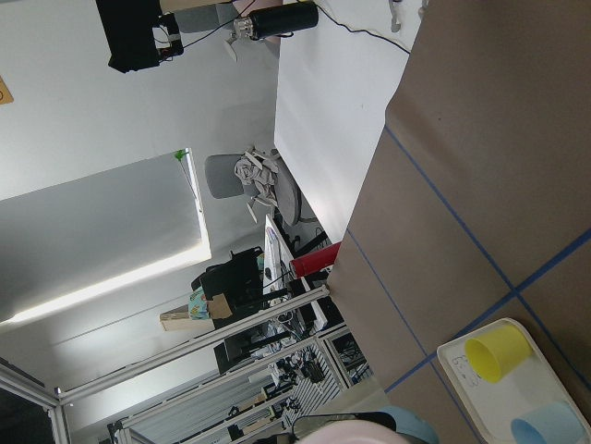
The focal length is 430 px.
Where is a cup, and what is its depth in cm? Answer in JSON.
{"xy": [497, 351], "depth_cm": 65.7}
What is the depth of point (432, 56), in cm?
68.9
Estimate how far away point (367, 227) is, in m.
1.10
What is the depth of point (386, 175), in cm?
93.5
